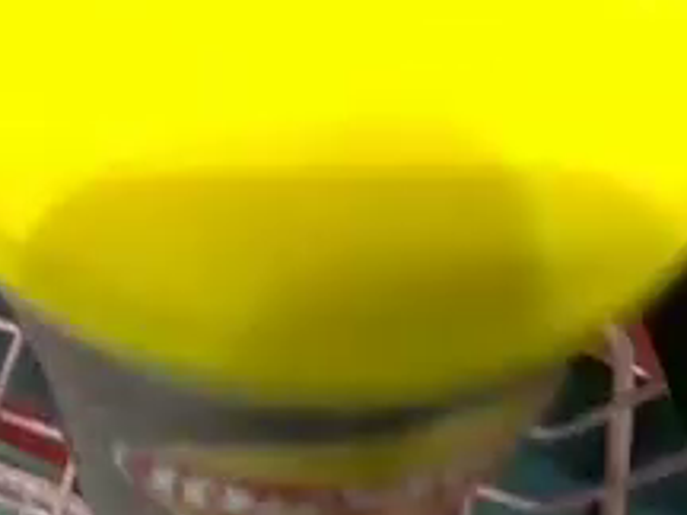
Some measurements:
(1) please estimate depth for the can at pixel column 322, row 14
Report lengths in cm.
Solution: The distance from the camera to the can at pixel column 322, row 14 is 7.1 cm.
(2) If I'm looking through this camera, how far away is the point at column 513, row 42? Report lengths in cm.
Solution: The picture puts the point at column 513, row 42 at a depth of 7.2 cm.
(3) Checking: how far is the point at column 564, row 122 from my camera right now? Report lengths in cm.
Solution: The z-distance from the camera to the point at column 564, row 122 is 7.1 cm.
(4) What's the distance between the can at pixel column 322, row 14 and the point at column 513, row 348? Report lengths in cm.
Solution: The point at column 513, row 348 lies at a distance from the can at pixel column 322, row 14 of about 2.6 cm.
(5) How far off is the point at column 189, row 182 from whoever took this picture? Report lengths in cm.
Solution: In camera coordinates, the point at column 189, row 182 has a depth of 6.6 cm.
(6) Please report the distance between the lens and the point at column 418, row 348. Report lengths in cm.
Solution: The point at column 418, row 348 is at a depth of 6.6 cm.
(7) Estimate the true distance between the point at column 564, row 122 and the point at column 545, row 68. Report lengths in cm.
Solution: The Euclidean distance from the point at column 564, row 122 to the point at column 545, row 68 measures 0.4 cm.
